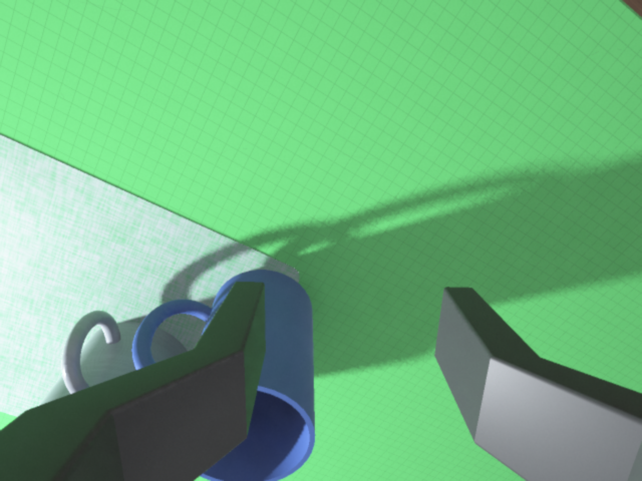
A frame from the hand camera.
What distance separates the mug at (x=281, y=377) from the camera?
1: 1007 millimeters 2: 210 millimeters 3: 96 millimeters 4: 460 millimeters
2: 210 millimeters

What distance separates the surface at (x=43, y=119) from the camera?
1: 61 millimeters 2: 252 millimeters 3: 510 millimeters 4: 124 millimeters
2: 252 millimeters

What distance separates the surface at (x=169, y=78) from the camera?
1: 525 millimeters 2: 53 millimeters 3: 244 millimeters 4: 113 millimeters
3: 244 millimeters

What distance separates the surface at (x=633, y=158) from the camera?
1: 475 millimeters 2: 91 millimeters 3: 158 millimeters 4: 274 millimeters
4: 274 millimeters

What distance separates the surface at (x=509, y=98) from the camera?
1: 255 millimeters 2: 141 millimeters 3: 461 millimeters 4: 78 millimeters
1: 255 millimeters

What distance separates the surface at (x=413, y=175) from the camera?
1: 275 millimeters 2: 399 millimeters
1: 275 millimeters

Please report the distance between the lens and the surface at (x=540, y=147).
1: 67 millimeters 2: 134 millimeters 3: 540 millimeters 4: 269 millimeters
4: 269 millimeters

What's the z-distance of the surface at (x=574, y=336) from the camera?
1: 188 millimeters 2: 338 millimeters 3: 609 millimeters
2: 338 millimeters

